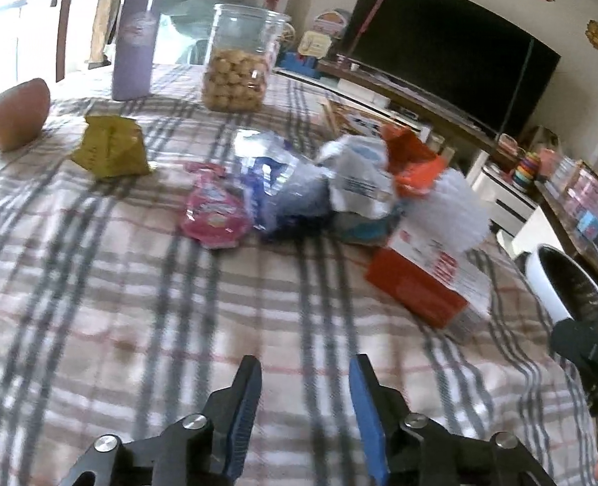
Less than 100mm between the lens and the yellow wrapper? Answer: No.
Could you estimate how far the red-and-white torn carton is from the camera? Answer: 183mm.
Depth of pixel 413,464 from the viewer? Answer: 57mm.
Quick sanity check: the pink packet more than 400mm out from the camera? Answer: No.
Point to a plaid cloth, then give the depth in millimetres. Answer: 51,293, 130mm
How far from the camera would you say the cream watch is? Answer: I can't answer that: there isn't a cream watch in the photo.
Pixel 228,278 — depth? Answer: 172mm.
